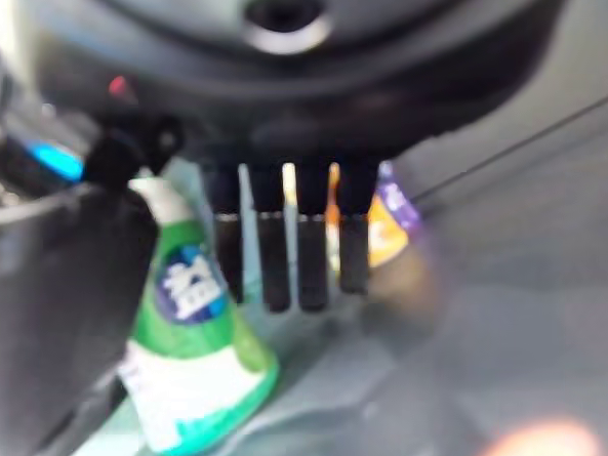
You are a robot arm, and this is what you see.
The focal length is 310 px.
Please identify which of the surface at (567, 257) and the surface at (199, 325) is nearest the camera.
The surface at (567, 257).
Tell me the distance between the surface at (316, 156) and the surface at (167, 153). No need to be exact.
Approximately 3 centimeters.
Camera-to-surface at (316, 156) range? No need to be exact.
Approximately 8 centimeters.
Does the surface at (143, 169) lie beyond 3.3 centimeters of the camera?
Yes.
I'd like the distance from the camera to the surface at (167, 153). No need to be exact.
Approximately 7 centimeters.
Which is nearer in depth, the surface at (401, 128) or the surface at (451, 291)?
The surface at (401, 128).
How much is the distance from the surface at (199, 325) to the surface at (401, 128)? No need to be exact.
Approximately 9 centimeters.
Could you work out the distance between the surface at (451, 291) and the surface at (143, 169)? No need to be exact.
Approximately 9 centimeters.
